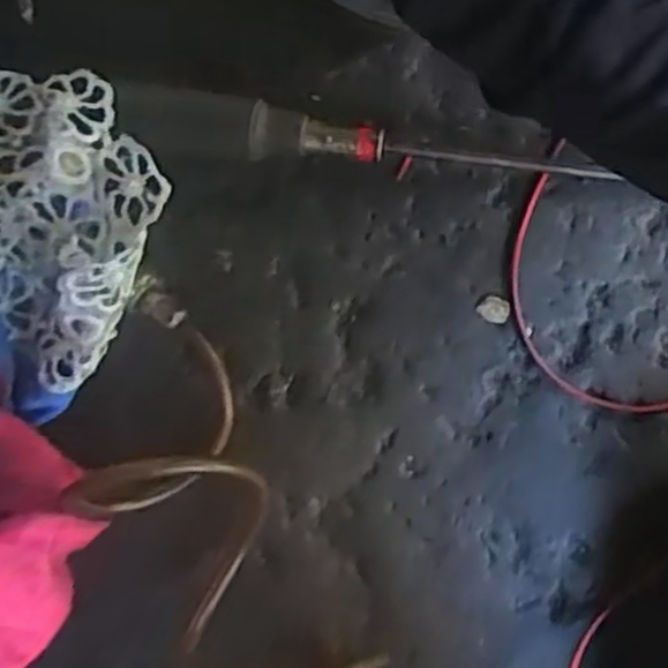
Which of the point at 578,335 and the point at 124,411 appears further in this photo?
the point at 124,411

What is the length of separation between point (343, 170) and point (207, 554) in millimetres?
204

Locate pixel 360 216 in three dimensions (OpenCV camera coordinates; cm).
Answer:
(1.5, -6.4, 46.7)

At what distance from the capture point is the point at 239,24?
1.507ft

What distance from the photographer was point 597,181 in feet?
1.463

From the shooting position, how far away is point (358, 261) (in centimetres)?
46.7

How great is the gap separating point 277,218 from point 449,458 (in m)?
0.155

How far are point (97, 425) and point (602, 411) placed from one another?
0.268 m

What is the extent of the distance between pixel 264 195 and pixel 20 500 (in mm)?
182

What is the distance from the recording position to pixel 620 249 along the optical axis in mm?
445

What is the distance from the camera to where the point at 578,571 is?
0.448 metres

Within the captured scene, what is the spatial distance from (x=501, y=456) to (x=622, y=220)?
138 mm

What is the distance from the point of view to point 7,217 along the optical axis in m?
0.449

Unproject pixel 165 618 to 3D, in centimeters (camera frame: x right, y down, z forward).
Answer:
(-8.0, 13.8, 48.1)

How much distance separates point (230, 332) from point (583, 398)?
18.6 centimetres

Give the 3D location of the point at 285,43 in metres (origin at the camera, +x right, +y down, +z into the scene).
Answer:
(-0.027, -0.160, 0.471)

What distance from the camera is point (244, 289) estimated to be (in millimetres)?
471

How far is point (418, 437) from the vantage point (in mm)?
459

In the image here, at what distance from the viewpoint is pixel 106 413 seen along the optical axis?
505 mm

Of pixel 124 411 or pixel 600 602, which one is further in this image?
pixel 124 411
